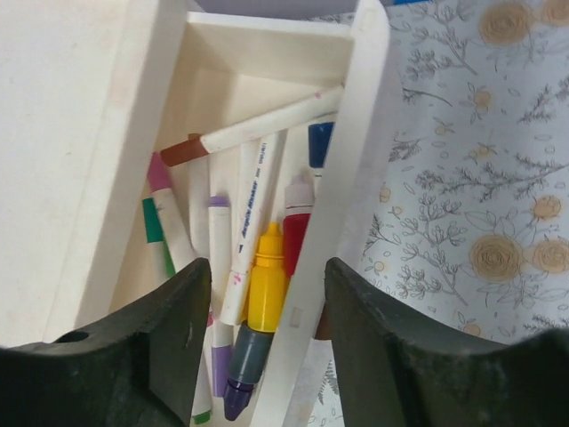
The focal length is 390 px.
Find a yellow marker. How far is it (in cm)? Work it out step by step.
Location: (268, 285)
Endpoints: (262, 331), (277, 223)
Apparent size = √((277 − 262)² + (331 − 223)²) = 109 px
Real size ≈ 6.0 cm
Distance = focal length × real size / apparent size = 390 × 6.0 / 109 = 21.5 cm
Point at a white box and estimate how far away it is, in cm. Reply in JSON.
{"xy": [56, 84], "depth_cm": 20.2}
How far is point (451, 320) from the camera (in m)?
0.335
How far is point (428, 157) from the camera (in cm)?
34.9
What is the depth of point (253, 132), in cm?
21.9
